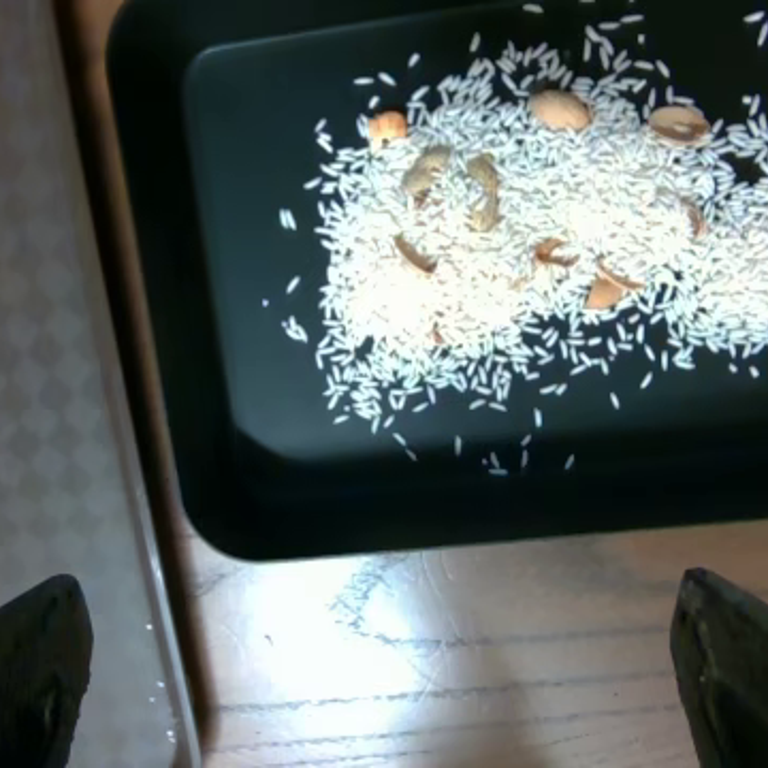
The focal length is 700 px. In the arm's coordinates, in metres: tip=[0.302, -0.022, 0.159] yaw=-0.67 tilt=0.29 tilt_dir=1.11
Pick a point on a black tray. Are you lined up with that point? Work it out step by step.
Black tray: pixel (730, 446)
Spot straight below the gripper: (396, 408)
Gap right in the image ≈ 0.125 m
Gap up in the image ≈ -0.012 m
Image right, in the arm's axes = (cos(yaw), sin(yaw)) = (cos(-0.67), sin(-0.67)) = (0.784, -0.621)
Image up, in the arm's axes = (-sin(yaw), cos(yaw)) = (0.621, 0.784)
Move = gap right × image right + gap up × image up = 0.125 × (0.784, -0.621) + (-0.012) × (0.621, 0.784) = (0.091, -0.087) m
New position = tip + move = (0.302, -0.022) + (0.091, -0.087) = (0.393, -0.109) m
Length of the move = √(0.091² + (-0.087)²) = 0.126 m
Lined up (within 0.02 m)? 0.126 ≥ 0.02, so no
